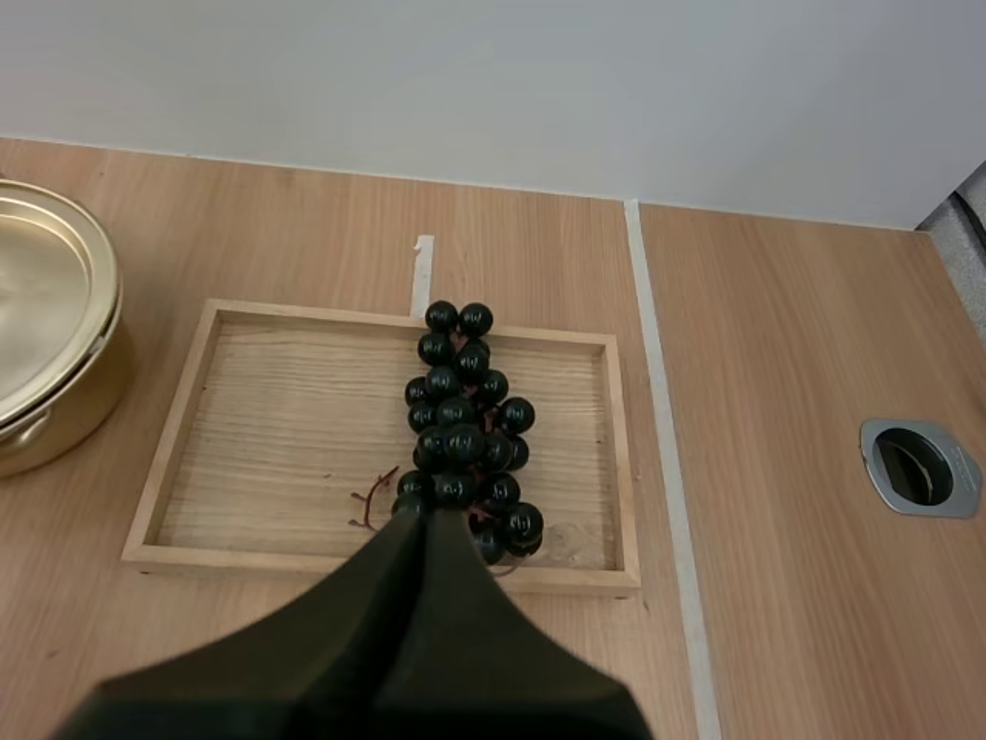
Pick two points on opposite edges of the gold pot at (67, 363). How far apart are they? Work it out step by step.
True size ≈ 13.9 cm
Opposite edges: (66, 199), (66, 450)
Apparent size = 450 - 199 = 251 px
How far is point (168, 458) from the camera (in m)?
0.318
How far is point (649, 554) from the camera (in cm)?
34.8
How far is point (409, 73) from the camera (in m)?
0.398
